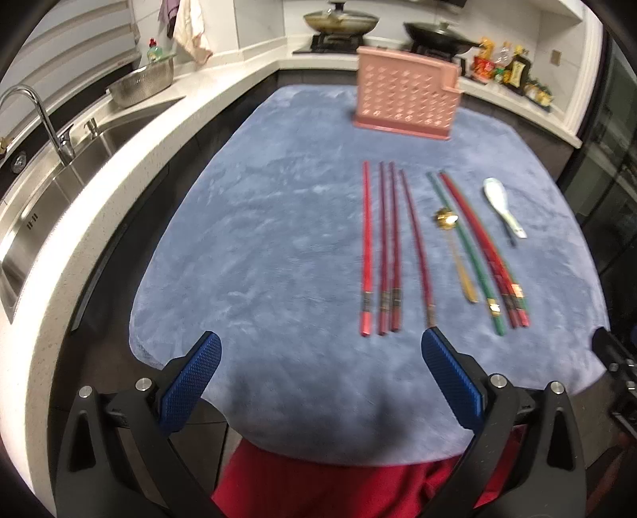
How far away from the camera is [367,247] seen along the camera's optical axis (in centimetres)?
24.9

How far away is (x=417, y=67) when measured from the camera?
27.2cm

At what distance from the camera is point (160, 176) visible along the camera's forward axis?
307 mm

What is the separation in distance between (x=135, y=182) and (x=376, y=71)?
1.296ft

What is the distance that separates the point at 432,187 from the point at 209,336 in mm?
318

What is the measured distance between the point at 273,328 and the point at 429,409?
0.504 ft

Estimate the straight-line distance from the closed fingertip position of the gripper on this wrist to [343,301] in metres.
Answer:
0.090

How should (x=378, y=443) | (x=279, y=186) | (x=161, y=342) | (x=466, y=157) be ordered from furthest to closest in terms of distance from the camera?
(x=466, y=157)
(x=279, y=186)
(x=161, y=342)
(x=378, y=443)

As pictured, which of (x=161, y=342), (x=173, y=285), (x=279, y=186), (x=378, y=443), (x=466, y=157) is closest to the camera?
(x=378, y=443)

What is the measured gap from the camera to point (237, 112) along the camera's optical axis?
50.0 centimetres

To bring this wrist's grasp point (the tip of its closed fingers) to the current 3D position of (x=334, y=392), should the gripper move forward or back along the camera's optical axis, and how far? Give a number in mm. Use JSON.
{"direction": "forward", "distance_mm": 45}

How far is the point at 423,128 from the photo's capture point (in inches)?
14.47

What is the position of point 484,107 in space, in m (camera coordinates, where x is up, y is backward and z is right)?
(0.553, -0.615, 0.608)

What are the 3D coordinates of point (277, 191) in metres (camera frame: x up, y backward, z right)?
(0.085, -0.298, -0.053)

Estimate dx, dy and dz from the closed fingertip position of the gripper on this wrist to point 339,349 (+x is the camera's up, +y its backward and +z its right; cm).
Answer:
(-4.1, -6.4, 1.8)

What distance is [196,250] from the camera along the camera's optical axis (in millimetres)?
253

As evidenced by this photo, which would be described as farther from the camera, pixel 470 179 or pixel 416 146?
pixel 416 146

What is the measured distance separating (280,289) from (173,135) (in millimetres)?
313

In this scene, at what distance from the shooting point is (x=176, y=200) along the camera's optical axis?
0.367 metres

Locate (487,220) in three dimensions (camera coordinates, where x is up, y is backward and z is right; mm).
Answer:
(52, -270, 226)

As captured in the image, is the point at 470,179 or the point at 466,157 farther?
the point at 466,157

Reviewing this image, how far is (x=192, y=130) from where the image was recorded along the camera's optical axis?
1.157ft

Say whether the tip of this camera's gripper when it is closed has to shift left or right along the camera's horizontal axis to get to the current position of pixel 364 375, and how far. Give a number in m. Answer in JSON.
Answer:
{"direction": "right", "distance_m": 0.037}

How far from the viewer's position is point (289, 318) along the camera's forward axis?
0.691 feet

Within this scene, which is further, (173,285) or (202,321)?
(173,285)

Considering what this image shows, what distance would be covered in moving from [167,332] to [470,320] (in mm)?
300

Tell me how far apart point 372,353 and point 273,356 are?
3.27 inches
